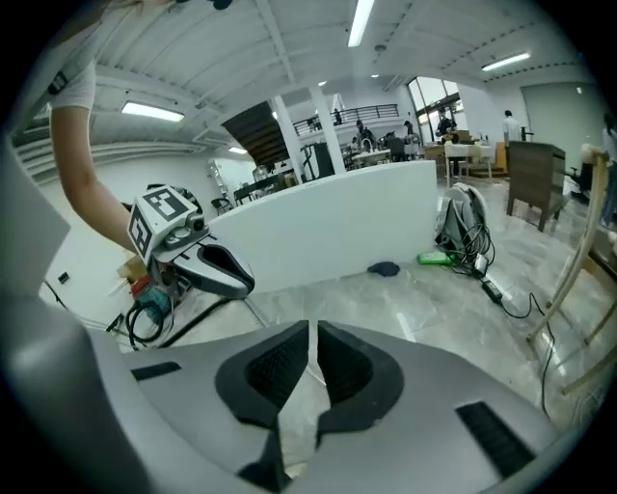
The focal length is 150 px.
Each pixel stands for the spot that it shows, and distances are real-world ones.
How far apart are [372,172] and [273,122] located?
3903mm

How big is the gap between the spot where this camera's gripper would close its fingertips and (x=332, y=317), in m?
0.631

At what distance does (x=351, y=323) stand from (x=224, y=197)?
5107 mm

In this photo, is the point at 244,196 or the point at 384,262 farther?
the point at 244,196

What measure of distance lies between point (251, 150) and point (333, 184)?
4.191m

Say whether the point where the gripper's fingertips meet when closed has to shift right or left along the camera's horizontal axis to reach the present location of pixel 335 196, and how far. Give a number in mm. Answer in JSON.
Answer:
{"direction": "right", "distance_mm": 126}

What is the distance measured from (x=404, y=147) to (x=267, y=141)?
3535mm

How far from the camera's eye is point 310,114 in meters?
3.160

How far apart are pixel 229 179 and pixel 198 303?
4652mm

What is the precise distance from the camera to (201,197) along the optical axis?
3379 mm

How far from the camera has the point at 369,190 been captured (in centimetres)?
65.2

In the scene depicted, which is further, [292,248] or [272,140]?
[272,140]

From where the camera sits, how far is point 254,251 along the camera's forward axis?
0.826 m

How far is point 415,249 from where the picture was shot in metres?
0.795

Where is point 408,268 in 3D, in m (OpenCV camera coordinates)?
(0.586, 0.127, 0.771)

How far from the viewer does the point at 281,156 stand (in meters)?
3.753

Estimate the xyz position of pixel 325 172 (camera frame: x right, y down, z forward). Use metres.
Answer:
(0.349, -1.737, 3.130)

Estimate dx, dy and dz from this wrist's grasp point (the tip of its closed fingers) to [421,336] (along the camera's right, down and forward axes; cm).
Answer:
(44.0, 29.1, 32.4)

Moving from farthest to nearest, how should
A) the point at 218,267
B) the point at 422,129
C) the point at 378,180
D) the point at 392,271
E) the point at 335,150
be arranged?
the point at 422,129
the point at 335,150
the point at 392,271
the point at 378,180
the point at 218,267

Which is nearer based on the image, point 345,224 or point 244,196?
point 345,224

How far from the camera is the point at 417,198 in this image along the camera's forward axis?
0.654 meters

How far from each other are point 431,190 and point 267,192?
3.277m

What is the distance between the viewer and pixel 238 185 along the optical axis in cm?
466.3

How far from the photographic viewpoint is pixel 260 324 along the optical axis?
727 millimetres

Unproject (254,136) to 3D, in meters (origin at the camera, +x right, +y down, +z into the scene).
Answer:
(-1.484, -2.985, 3.221)

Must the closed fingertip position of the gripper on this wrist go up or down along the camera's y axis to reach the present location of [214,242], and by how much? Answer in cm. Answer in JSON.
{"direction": "up", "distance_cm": 6.1}

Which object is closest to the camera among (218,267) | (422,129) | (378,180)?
(218,267)
